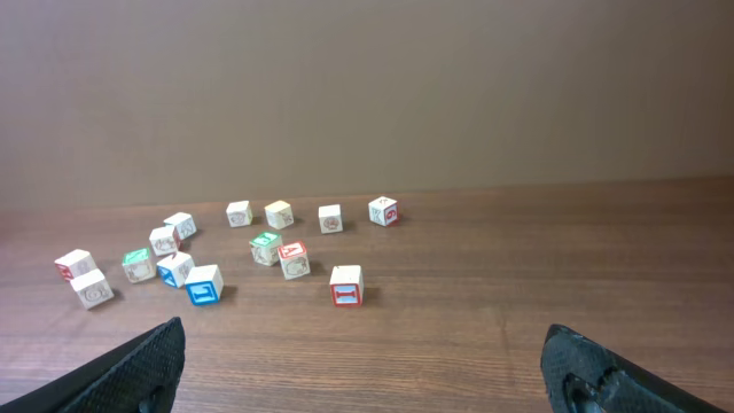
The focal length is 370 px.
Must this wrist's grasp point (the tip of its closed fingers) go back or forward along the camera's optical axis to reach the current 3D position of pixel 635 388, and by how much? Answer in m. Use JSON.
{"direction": "back", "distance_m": 0.031}

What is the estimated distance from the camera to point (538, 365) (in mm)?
295

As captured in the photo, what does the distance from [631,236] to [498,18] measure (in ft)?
1.075

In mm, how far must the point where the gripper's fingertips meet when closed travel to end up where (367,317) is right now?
281

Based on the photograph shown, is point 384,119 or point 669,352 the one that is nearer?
point 669,352

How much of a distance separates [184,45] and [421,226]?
1.471ft

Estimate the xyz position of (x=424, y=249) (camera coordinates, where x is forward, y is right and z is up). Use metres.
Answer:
(0.464, 0.076, -0.055)

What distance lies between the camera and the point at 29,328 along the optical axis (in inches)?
15.96

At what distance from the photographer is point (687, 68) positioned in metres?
0.503

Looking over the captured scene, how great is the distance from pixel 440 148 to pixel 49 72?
2.134 feet

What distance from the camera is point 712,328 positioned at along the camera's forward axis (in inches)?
12.19

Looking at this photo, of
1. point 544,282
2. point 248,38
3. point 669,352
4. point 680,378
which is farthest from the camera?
point 248,38

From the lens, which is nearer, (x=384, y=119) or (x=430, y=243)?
(x=430, y=243)

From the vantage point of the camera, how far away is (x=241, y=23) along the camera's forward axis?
1.769 feet

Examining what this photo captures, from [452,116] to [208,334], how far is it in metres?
0.440

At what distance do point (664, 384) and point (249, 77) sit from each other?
1.979 ft

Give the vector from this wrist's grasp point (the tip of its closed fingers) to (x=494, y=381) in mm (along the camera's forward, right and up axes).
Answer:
(192, 102, -102)

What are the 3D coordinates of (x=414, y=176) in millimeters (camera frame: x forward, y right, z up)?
(618, 85, 48)

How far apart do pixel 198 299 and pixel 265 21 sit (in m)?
0.393

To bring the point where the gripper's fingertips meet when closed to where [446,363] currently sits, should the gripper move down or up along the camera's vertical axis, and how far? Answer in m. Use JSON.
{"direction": "down", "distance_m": 0.096}

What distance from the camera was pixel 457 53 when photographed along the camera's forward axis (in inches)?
20.73

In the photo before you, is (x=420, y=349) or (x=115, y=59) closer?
(x=420, y=349)

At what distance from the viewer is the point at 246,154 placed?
632 millimetres

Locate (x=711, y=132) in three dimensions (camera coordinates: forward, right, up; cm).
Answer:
(53.5, 50.6, 10.6)

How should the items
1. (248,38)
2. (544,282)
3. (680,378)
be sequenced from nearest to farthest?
(680,378) < (544,282) < (248,38)

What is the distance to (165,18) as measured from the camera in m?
0.547

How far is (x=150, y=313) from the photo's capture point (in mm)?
405
